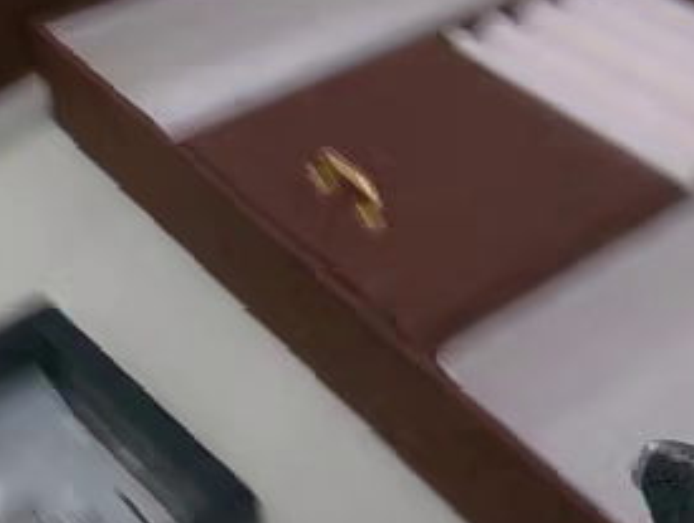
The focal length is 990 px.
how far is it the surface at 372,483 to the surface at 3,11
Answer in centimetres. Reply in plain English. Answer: It's about 16.9 cm.
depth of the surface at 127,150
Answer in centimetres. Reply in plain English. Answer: Its depth is about 24.1 cm.
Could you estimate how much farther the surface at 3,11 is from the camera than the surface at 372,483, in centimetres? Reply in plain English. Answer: It's 8.0 cm deeper.
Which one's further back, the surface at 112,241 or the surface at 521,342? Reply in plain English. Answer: The surface at 112,241, I'd say.
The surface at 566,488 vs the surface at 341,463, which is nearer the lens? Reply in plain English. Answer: The surface at 566,488, it seems.
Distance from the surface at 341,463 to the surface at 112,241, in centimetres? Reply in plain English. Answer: roughly 8.6 cm
